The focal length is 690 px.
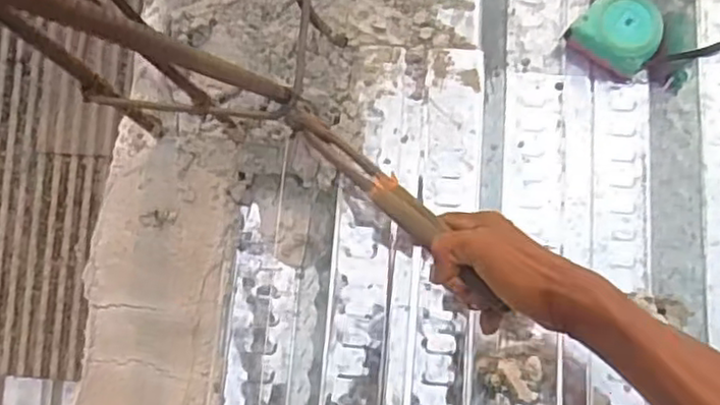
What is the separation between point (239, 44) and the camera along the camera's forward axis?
2.269 feet

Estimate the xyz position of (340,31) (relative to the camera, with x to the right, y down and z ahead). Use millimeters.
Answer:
(-19, -166, 668)

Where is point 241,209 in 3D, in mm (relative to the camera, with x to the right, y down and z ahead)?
(-115, 6, 679)

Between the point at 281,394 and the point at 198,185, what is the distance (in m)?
0.215

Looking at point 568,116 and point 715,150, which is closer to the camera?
point 715,150

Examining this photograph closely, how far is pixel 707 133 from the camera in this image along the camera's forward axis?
0.632m

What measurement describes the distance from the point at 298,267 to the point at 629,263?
32.0 centimetres

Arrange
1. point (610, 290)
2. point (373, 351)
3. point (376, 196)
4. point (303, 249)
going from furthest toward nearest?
point (303, 249)
point (373, 351)
point (376, 196)
point (610, 290)

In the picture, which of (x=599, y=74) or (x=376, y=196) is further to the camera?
(x=599, y=74)

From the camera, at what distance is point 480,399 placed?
0.642 m

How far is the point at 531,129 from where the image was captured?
693 mm

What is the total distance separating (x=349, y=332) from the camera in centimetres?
62.5

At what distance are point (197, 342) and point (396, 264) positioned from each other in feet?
0.659

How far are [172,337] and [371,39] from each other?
0.340 meters

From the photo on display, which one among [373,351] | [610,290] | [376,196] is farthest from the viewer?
[373,351]

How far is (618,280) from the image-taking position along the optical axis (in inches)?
26.06

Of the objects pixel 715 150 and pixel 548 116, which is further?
pixel 548 116

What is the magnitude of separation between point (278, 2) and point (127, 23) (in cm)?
41.4

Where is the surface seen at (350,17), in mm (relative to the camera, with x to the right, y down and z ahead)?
(-9, -181, 677)

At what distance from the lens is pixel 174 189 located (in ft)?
2.231

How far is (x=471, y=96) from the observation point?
654 mm

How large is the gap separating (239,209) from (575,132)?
1.124 ft

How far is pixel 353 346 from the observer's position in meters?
0.622
